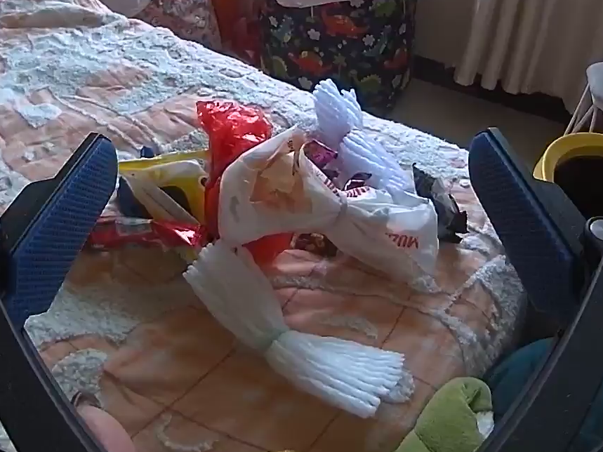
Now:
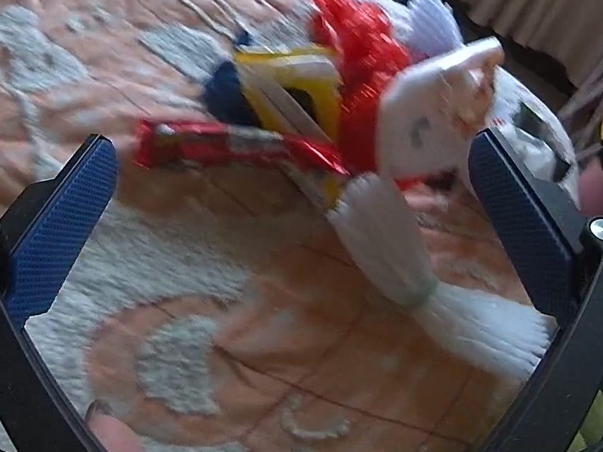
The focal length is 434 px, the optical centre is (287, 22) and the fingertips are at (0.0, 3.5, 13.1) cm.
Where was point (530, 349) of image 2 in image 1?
[368, 389]
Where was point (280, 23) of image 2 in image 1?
[191, 135]
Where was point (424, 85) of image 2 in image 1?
[235, 171]
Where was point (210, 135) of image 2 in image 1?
[105, 224]
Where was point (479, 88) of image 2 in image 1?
[293, 165]
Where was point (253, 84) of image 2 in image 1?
[137, 187]
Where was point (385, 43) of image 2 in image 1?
[244, 140]
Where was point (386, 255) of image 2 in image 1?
[233, 308]
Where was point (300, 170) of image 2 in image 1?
[168, 246]
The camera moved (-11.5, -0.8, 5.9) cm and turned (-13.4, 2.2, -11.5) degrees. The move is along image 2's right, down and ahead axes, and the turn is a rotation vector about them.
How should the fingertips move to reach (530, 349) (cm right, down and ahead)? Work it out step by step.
In image 1: (368, 389)
Lens distortion: too large to triangulate
Depth by eye ≈ 14.0 cm
Right of the camera ≈ 11.9 cm
Down from the camera ≈ 16.0 cm
Offset = (right, down, depth) − fingertips = (11.9, 16.0, 14.0) − (0.0, 3.5, 13.1) = (11.9, 12.5, 0.9) cm
Between the fingers? no
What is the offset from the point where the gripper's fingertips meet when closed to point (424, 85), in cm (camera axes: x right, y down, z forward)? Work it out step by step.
In image 1: (235, 171)
Lens distortion: small
Corrected for the turn = (235, 171) rotated by (13.4, -2.2, 11.5) degrees = (203, 51)
Parallax in x = 203 − 424 = -221 px
Pixels from centre = 203 − 287 = -84 px
Depth = (focal length × move right − pixels from centre × move ahead) / parallax = (434 × (-11.5) − (-84) × 5.9) / (-221) = (-4991 − (-495.6)) / (-221) = -4495.4 / (-221) = 20.3 cm
Right of the camera ≈ 6.7 cm
Down from the camera ≈ 3.1 cm
Offset = (right, down, depth) − fingertips = (6.7, 3.1, 20.3) − (0.0, 3.5, 13.1) = (6.7, -0.4, 7.2) cm
Between the fingers? no
